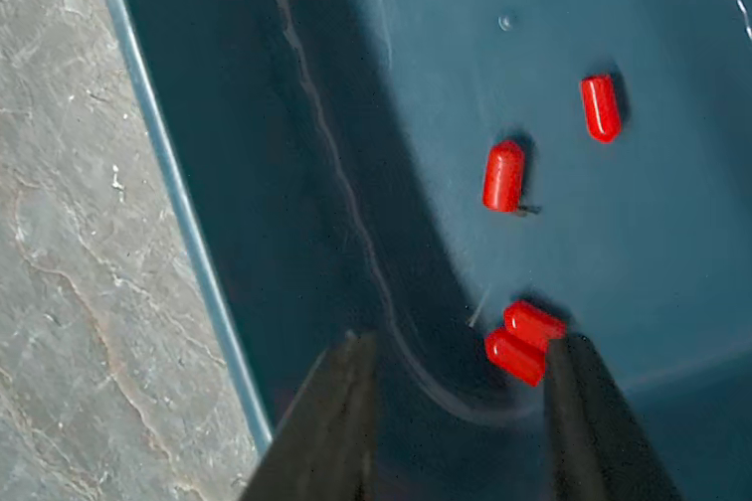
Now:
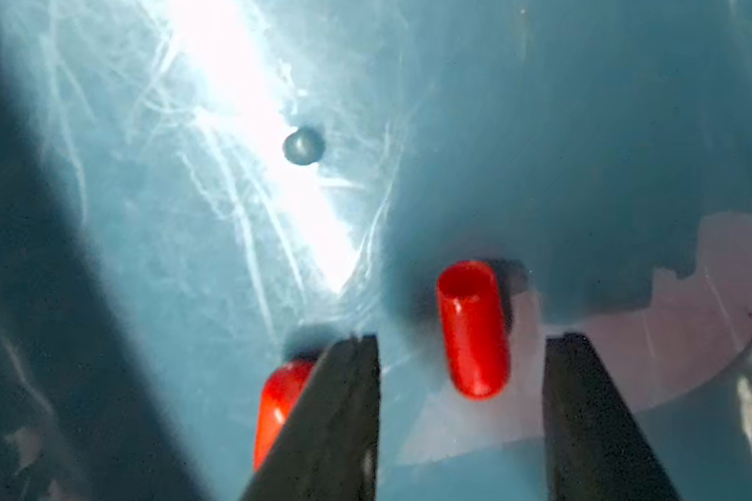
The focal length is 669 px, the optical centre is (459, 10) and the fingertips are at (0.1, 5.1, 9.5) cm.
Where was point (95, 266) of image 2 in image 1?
[393, 99]
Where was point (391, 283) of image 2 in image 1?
[554, 91]
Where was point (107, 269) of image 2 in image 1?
[400, 100]
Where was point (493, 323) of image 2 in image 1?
[611, 102]
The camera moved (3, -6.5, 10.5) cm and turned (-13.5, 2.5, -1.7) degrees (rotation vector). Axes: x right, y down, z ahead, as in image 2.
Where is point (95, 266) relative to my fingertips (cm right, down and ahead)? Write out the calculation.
Same point in image 1: (393, 99)
Lens distortion: small
Corrected for the turn = (393, 99) rotated by (13.5, -2.5, 1.7) degrees = (363, -62)
Parallax in y = -62 − 266 = -328 px
Pixels from centre = -62 − 10 = -72 px
Depth = (focal length × move down − pixels from centre × move ahead) / parallax = (669 × (-6.5) − (-72) × 10.5) / (-328) = (-4348.5 − (-756)) / (-328) = -3592.5 / (-328) = 11.0 cm
Right of the camera ≈ -6.0 cm
Down from the camera ≈ 3.9 cm
From the fingertips = (right, down, depth) − fingertips = (-6.0, 3.9, 11.0) − (0.1, 5.1, 9.5) = (-6.1, -1.2, 1.5) cm
Is that point where the fingertips would close? no
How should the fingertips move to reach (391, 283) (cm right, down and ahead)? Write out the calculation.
Same point in image 1: (554, 91)
Lens distortion: small
Corrected for the turn = (554, 91) rotated by (13.5, -2.5, 1.7) degrees = (524, -65)
Parallax in y = -65 − 283 = -348 px
Pixels from centre = -65 − 10 = -75 px
Depth = (focal length × move down − pixels from centre × move ahead) / parallax = (669 × (-6.5) − (-75) × 10.5) / (-348) = (-4348.5 − (-787.5)) / (-348) = -3561 / (-348) = 10.2 cm
Right of the camera ≈ -1.0 cm
Down from the camera ≈ 3.9 cm
From the fingertips = (right, down, depth) − fingertips = (-1.0, 3.9, 10.2) − (0.1, 5.1, 9.5) = (-1.1, -1.2, 0.7) cm
Is that point where the fingertips would close? maybe
